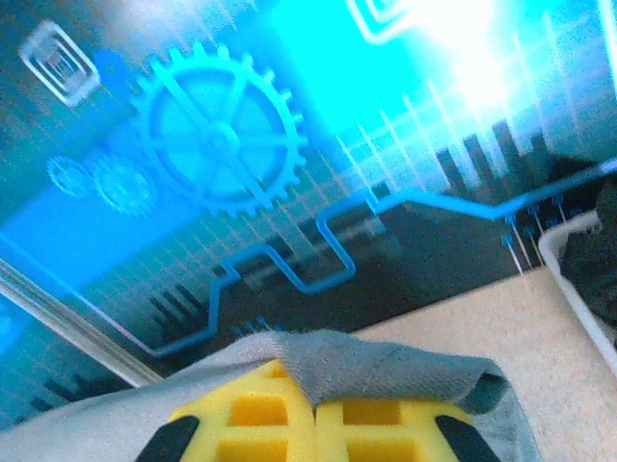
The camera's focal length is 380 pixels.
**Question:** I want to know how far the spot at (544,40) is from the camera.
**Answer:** ~47.7 centimetres

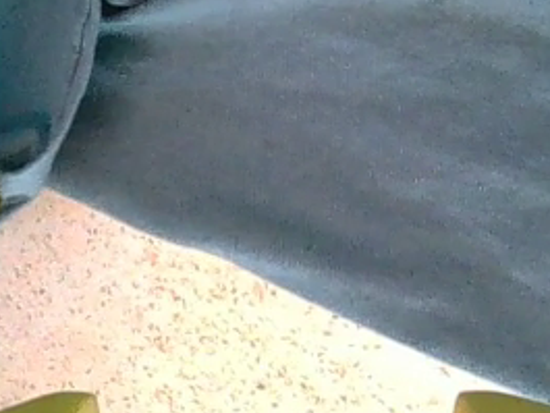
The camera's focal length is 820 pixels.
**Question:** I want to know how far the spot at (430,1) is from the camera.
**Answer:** ~21.6 centimetres

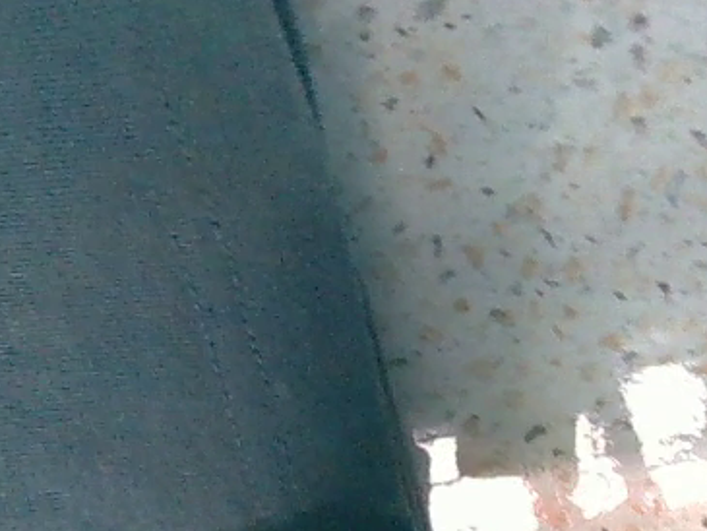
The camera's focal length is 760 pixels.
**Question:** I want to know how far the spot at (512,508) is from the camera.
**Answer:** ~10.9 centimetres

